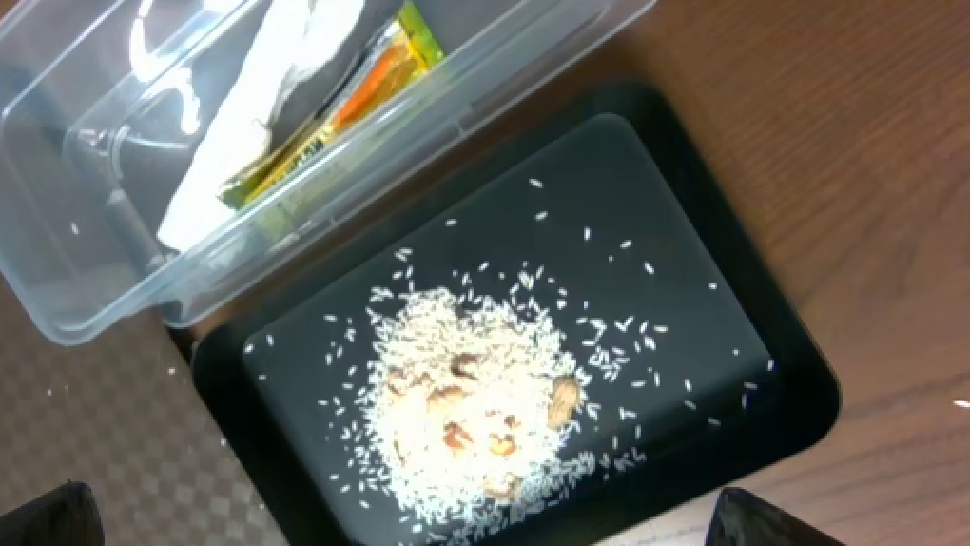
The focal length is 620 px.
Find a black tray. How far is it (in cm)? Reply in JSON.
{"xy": [611, 158], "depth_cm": 30.4}
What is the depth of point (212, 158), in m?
0.325
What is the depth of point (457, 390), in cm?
33.6
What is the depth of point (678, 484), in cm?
30.5
